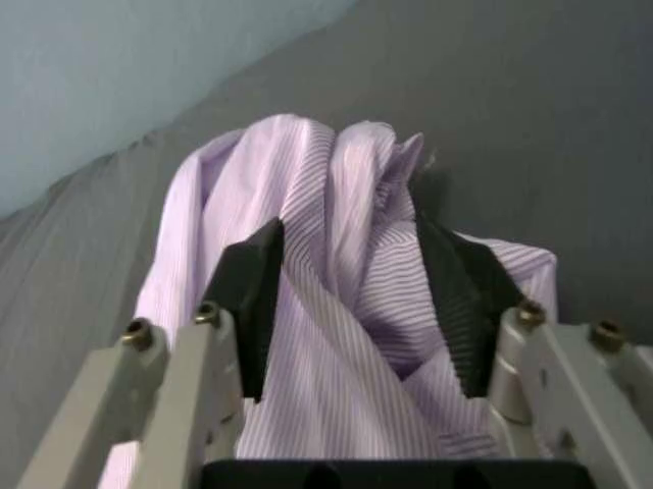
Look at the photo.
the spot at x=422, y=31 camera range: 31.7 cm.
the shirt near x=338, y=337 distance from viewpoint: 14.1 cm.
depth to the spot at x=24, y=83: 56.5 cm.
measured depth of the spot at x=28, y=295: 50.5 cm.
